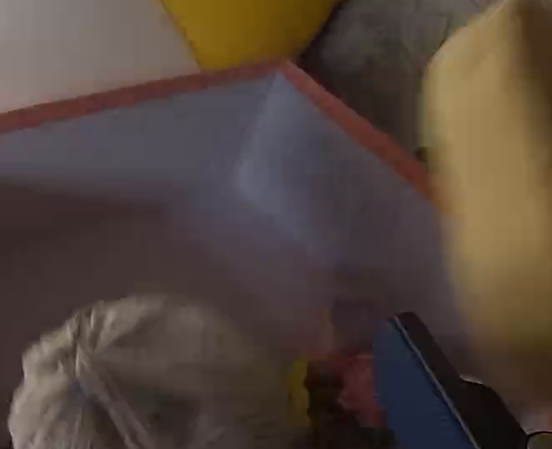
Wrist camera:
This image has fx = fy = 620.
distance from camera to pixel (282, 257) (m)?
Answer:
It's about 0.476 m away.
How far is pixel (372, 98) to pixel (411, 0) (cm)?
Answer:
My estimate is 11.5 cm.
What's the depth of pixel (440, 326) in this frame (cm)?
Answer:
Pixel (440, 326) sits about 42.3 cm away.
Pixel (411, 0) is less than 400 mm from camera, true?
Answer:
no
